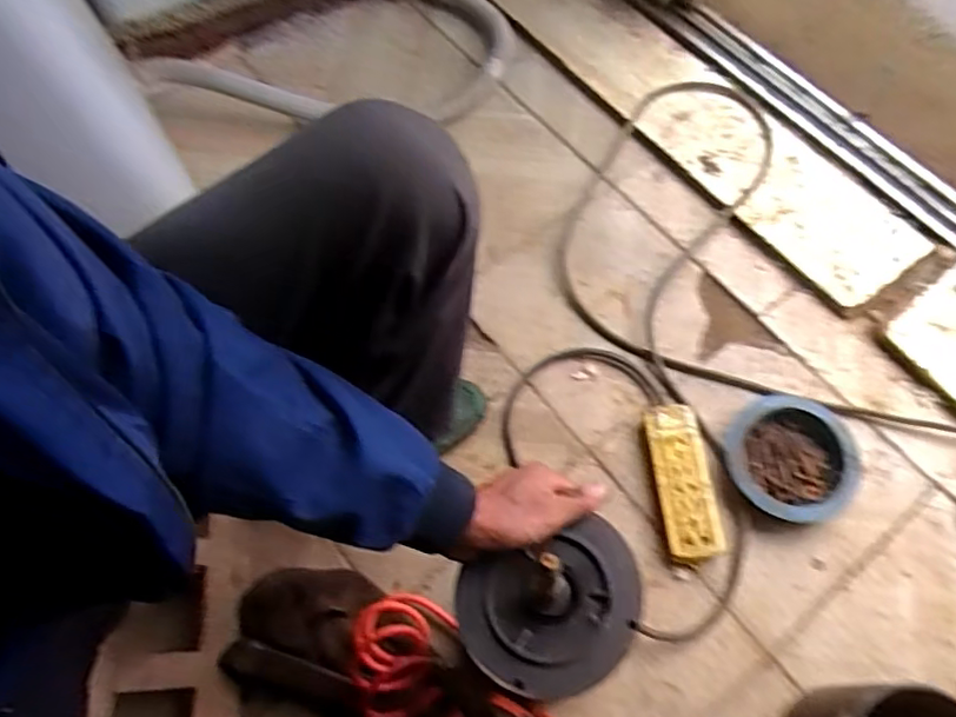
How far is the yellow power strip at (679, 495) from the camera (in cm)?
80.8
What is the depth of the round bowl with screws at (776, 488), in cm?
81.9
